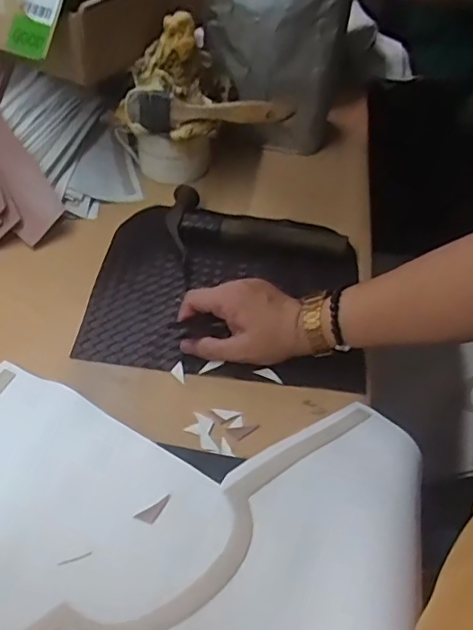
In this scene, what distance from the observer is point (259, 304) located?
504mm

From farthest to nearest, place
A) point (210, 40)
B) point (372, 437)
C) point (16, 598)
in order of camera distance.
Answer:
point (210, 40)
point (372, 437)
point (16, 598)

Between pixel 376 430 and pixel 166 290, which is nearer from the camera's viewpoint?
pixel 376 430

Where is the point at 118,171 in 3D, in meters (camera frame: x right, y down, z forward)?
(-0.142, -0.162, 0.700)

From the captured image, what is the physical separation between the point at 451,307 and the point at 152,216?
0.369 meters

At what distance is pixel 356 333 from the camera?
1.552ft

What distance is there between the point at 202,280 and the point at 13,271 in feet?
0.646

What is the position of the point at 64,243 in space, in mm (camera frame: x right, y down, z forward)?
(-186, -71, 615)

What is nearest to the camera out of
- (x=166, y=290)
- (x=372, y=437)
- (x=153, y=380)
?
(x=372, y=437)

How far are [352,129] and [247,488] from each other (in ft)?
1.827

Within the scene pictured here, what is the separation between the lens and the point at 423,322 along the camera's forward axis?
0.442m

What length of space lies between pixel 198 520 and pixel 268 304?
20.6 centimetres

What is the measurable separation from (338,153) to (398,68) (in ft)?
0.764

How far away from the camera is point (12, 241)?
598 mm

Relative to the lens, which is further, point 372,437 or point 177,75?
point 177,75

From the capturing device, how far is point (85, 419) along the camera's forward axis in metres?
0.434

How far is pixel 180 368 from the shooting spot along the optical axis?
19.88 inches

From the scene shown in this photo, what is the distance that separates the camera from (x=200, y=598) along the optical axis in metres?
0.341

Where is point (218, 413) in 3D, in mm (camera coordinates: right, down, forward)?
(-16, 88, 474)

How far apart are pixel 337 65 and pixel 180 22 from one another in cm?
28.3

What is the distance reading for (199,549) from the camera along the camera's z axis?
370 millimetres

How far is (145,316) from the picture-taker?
1.790 feet

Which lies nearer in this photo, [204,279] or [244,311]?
[244,311]
